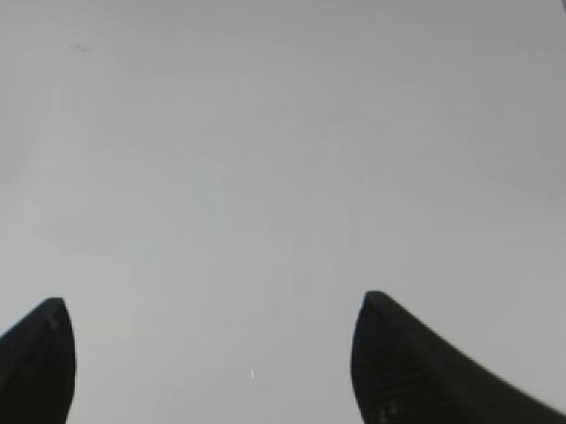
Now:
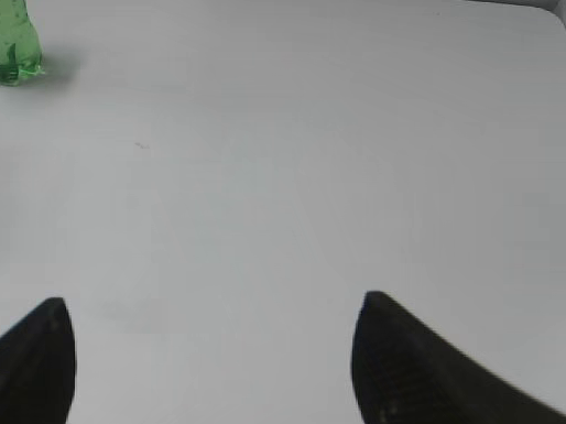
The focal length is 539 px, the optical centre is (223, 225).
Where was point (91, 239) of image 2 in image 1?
[31, 153]
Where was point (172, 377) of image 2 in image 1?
[121, 294]
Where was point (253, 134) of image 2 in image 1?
[205, 37]
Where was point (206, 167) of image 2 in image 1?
[154, 74]
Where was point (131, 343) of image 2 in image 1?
[78, 261]
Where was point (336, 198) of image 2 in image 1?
[291, 107]
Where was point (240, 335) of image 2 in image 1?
[191, 250]
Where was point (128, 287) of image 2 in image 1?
[73, 204]
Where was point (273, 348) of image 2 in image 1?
[224, 262]
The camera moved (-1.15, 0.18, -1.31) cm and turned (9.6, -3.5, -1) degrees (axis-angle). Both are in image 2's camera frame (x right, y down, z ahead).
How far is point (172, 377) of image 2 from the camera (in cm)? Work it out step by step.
In image 1: (121, 294)
Lens distortion: small
Without the rotation = (121, 294) rotated by (-9.6, 3.5, 1) degrees = (150, 386)
Disparity in x = 150 − 172 = -22 px
Pixels from centre = 150 − 223 = -73 px
Depth = (focal length × move right − pixels from centre × move ahead) / disparity = (539 × (-1.15) − (-73) × (-1.31)) / (-22) = (-619.85 − 95.63) / (-22) = -715.48 / (-22) = 32.5 cm
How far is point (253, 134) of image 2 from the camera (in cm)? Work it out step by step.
In image 1: (205, 37)
Lens distortion: small
Without the rotation = (205, 37) rotated by (-9.6, 3.5, 1) degrees = (240, 134)
Disparity in x = 240 − 253 = -13 px
Pixels from centre = 240 − 223 = 17 px
Depth = (focal length × move right − pixels from centre × move ahead) / disparity = (539 × (-1.15) − 17 × (-1.31)) / (-13) = (-619.85 − (-22.27)) / (-13) = -597.58 / (-13) = 46.0 cm
